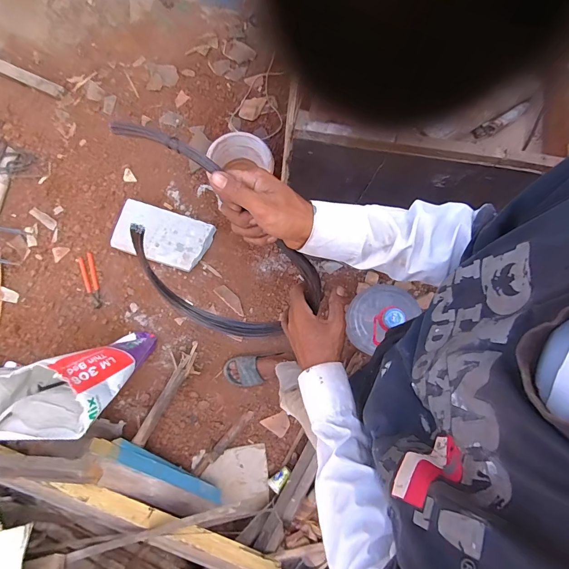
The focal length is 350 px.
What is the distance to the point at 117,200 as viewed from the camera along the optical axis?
1482 mm

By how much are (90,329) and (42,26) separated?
152.6 centimetres

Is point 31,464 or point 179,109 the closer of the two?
point 31,464

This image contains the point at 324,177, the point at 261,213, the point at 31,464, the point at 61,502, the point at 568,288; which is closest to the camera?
the point at 568,288

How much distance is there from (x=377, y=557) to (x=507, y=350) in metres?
0.245

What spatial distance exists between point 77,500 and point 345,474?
108.5 centimetres

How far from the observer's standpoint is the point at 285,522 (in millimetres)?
1337

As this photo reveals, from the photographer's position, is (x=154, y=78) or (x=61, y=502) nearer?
(x=61, y=502)

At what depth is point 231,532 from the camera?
1.240m

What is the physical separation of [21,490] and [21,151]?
1340mm

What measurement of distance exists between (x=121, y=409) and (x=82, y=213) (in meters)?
0.825

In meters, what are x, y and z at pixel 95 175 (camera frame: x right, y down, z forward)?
(-0.816, -0.470, 1.502)

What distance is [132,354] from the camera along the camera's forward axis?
1116mm

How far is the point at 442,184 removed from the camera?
2.348 feet

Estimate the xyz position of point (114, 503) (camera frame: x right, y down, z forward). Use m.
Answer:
(-0.537, 0.694, 1.098)

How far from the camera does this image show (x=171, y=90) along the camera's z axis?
1.584 metres

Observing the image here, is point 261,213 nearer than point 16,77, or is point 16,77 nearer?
point 261,213

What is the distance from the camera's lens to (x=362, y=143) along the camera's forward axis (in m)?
0.622

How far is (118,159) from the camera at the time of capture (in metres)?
1.523

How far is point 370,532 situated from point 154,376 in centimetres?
113.2

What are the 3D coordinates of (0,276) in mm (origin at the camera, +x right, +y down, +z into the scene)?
(-1160, -32, 1416)

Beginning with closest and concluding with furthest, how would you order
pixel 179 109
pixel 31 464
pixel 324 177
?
pixel 324 177 → pixel 31 464 → pixel 179 109

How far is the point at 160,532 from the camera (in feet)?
3.570
